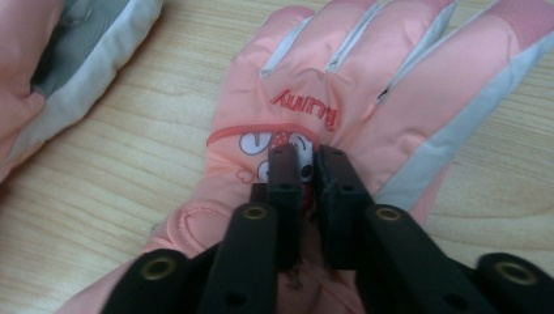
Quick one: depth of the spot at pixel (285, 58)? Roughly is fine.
around 12 centimeters
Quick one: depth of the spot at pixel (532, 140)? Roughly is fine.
around 14 centimeters
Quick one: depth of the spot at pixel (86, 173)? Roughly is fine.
around 13 centimeters
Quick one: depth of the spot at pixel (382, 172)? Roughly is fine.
around 10 centimeters
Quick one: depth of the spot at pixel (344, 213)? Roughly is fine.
around 8 centimeters
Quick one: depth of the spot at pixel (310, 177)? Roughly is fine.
around 10 centimeters
